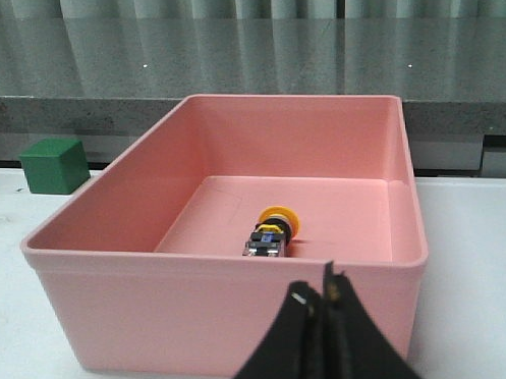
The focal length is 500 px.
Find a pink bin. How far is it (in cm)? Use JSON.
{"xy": [293, 103], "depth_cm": 55.6}
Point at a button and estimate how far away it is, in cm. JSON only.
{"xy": [272, 231], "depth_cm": 42.0}
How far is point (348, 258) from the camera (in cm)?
45.0
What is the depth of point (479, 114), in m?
0.557
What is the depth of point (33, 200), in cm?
57.0
